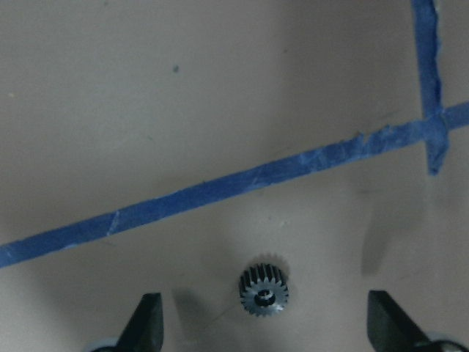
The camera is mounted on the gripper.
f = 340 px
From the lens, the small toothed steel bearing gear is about 5.9 in away.
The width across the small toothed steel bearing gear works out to 0.8 in.
